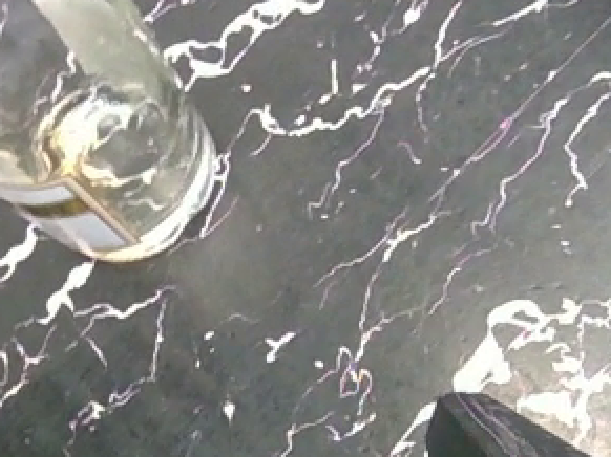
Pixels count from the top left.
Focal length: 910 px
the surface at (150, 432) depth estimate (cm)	38.5
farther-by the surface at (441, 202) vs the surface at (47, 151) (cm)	9.3
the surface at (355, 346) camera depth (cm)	38.2
